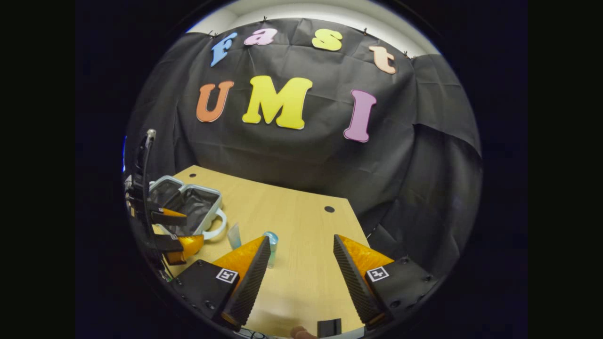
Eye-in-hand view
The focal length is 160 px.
<question>Answer this for the image: the suitcase seen at (200, 189) closer to the camera than the spot at (257, 155)? Write 1 for yes and 0 for no.</question>
<answer>1</answer>
<question>From where this photo was taken, how far away is the spot at (229, 201), in centimetres?</question>
<answer>about 60.2 cm</answer>
<question>How much depth separates the spot at (354, 231) from the spot at (320, 199), in centimetres?</question>
<answer>about 22.3 cm</answer>
<question>Depth reading at the spot at (218, 236), in centimetres?</question>
<answer>about 39.4 cm</answer>
<question>Give me the depth of the spot at (420, 214). I need it in centimetres.</question>
<answer>about 68.5 cm</answer>
<question>Work out how far the spot at (204, 102) is from the camera's viewpoint. I need it in centimetres.</question>
<answer>about 72.1 cm</answer>
<question>Based on this photo, what's the distance between the suitcase seen at (200, 189) and the spot at (420, 214), in centimetres?</question>
<answer>about 123.2 cm</answer>
